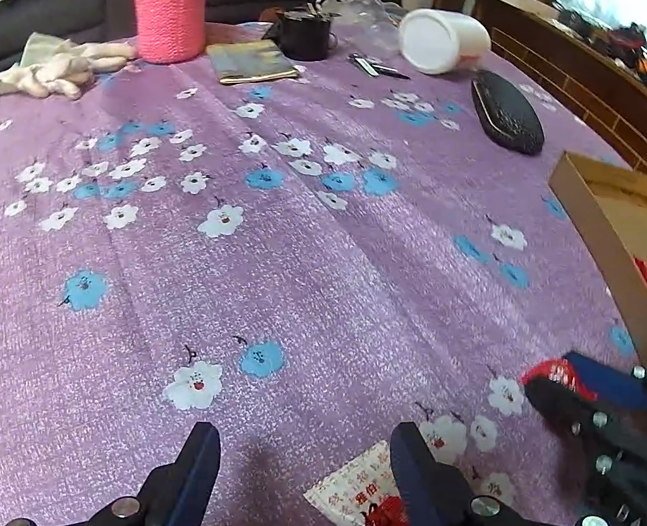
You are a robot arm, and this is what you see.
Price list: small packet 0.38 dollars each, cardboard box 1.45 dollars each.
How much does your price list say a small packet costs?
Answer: 0.38 dollars
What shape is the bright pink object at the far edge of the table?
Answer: It is roughly cylindrical.
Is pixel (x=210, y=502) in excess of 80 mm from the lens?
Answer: yes
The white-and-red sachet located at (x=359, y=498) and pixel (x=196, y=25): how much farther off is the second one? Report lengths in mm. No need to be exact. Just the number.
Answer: 238
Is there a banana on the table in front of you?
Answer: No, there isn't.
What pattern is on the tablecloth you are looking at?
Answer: It has a pattern of white and blue flowers.
